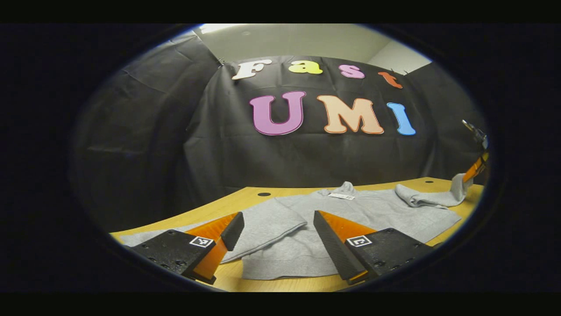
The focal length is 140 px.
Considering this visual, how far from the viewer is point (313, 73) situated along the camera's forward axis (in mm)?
745

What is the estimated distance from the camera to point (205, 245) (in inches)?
2.56

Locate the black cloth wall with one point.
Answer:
[175,145]

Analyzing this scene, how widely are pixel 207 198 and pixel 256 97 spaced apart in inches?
29.65

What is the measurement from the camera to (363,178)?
654 millimetres

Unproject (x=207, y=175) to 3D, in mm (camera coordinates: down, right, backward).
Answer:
(90, -427, -741)

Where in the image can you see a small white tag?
[341, 196]

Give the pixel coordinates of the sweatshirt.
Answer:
(350, 210)

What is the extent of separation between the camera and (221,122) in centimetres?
77.1

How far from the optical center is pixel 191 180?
724mm

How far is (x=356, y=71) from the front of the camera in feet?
2.294

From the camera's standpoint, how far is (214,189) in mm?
740

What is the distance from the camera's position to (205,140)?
0.740 meters

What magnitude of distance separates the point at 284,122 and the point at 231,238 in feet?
2.327

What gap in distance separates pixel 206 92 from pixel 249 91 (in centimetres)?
32.3

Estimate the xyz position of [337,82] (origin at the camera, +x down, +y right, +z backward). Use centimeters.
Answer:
(-59.2, 37.2, -72.5)

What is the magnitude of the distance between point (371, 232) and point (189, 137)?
92.8cm
